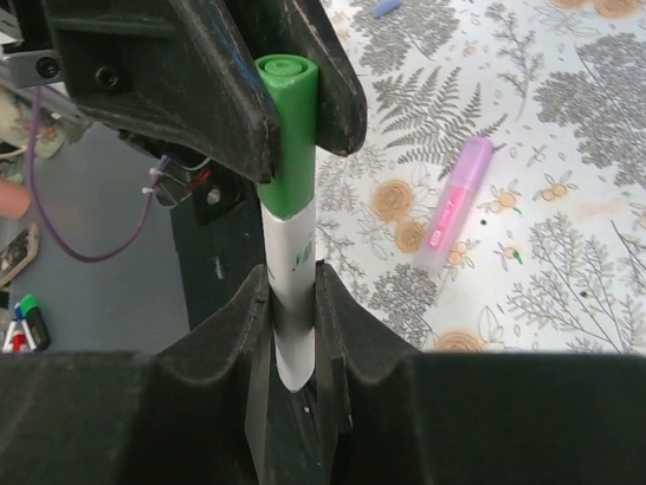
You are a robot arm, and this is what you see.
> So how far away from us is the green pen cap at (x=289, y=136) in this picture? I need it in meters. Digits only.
0.087
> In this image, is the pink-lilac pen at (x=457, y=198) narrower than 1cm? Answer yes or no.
no
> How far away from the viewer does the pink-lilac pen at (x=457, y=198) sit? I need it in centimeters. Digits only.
36.9
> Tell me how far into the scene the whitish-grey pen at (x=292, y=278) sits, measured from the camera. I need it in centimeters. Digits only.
11.4
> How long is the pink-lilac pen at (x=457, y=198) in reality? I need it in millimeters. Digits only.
116
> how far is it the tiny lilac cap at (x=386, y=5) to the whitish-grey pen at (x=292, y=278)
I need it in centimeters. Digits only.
46.9
